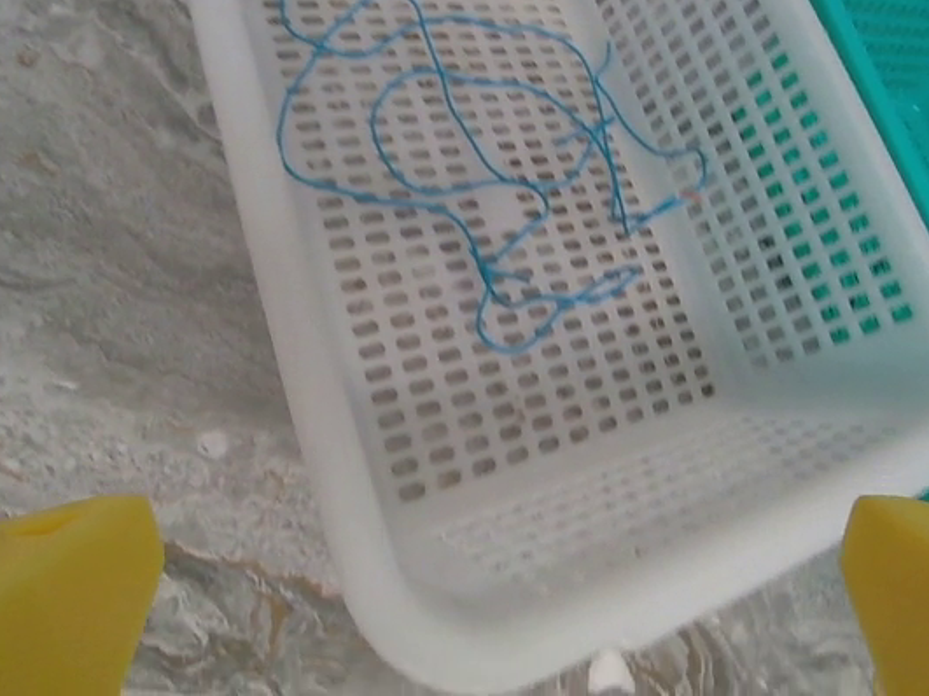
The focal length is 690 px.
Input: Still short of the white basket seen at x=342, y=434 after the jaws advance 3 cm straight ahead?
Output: Yes.
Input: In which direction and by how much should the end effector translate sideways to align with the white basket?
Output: 3.7 cm to the left.
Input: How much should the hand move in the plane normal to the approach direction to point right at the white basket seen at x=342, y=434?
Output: 3.7 cm to the left and 3.2 cm down.
